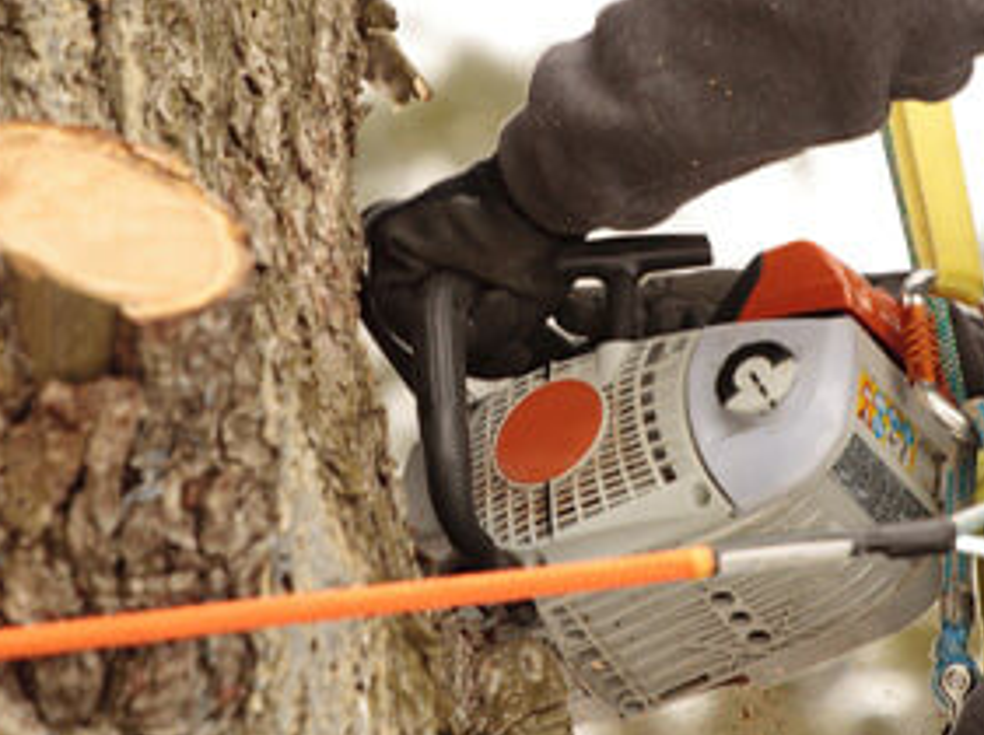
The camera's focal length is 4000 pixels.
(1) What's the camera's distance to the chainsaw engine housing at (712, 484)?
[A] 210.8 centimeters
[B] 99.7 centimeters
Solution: [A]
